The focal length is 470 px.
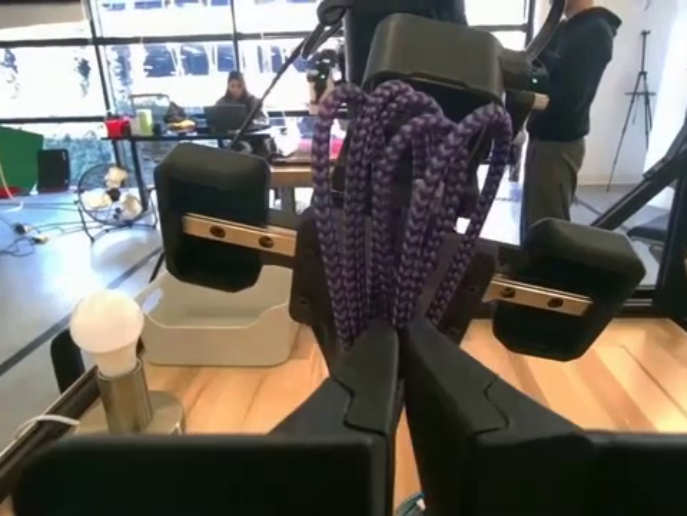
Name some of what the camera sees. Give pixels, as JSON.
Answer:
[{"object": "bundled purple braided USB cable", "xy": [398, 202]}]

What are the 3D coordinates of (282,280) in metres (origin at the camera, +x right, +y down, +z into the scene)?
(-0.084, 0.031, 0.652)

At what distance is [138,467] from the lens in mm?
36

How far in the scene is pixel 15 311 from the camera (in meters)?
2.706

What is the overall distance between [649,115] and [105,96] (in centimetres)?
523.5

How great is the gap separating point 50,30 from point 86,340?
16.796 feet

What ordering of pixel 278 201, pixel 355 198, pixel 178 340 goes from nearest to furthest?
pixel 355 198 < pixel 178 340 < pixel 278 201

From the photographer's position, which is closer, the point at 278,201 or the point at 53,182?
the point at 278,201

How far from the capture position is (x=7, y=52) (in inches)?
173.45

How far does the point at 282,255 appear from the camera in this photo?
7.87 inches

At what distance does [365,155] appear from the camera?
109 millimetres

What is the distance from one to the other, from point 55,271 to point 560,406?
3.622 metres

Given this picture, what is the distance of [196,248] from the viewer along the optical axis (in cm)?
20.1

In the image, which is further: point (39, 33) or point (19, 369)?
point (39, 33)

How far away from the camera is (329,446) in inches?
1.38

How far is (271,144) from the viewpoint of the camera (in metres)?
3.377

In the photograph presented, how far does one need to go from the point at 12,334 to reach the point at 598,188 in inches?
198.47

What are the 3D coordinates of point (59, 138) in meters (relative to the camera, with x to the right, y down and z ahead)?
(-2.740, -1.153, 4.540)
